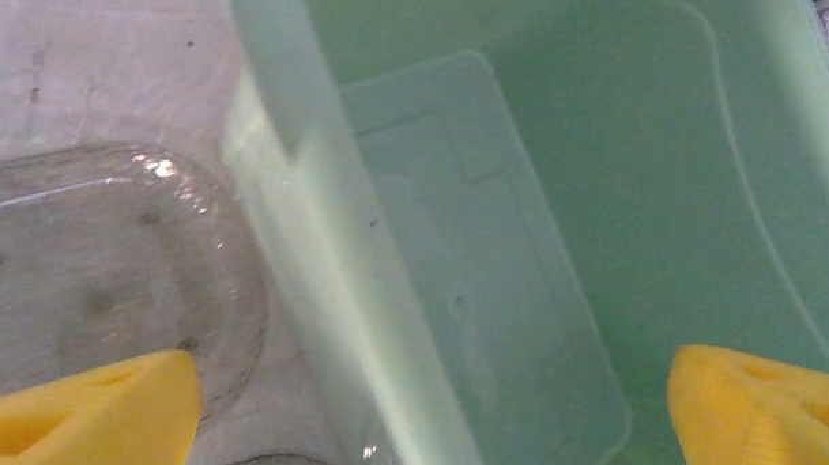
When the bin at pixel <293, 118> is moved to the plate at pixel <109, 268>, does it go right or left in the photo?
left
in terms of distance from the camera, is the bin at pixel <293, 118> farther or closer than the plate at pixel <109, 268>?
closer
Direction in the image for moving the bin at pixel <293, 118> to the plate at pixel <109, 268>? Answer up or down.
down
